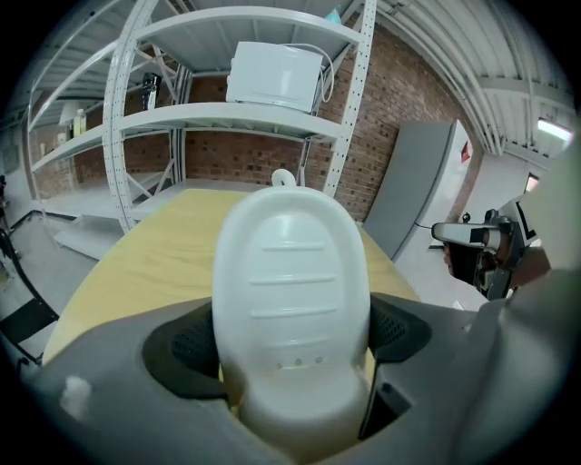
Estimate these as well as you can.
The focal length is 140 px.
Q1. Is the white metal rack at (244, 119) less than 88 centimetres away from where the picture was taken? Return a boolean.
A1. True

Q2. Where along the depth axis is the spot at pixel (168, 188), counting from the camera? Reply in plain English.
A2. It's roughly 69.2 centimetres from the lens.

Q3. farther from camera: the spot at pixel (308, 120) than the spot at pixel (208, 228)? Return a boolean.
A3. True

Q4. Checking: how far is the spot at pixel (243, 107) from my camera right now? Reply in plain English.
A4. Maybe 32.7 centimetres.

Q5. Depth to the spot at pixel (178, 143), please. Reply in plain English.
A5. Estimated at 72.3 centimetres.

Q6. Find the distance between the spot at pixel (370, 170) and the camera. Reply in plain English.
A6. It's roughly 114.7 centimetres from the lens.

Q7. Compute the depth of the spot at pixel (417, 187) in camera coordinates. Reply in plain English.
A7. About 80.7 centimetres.

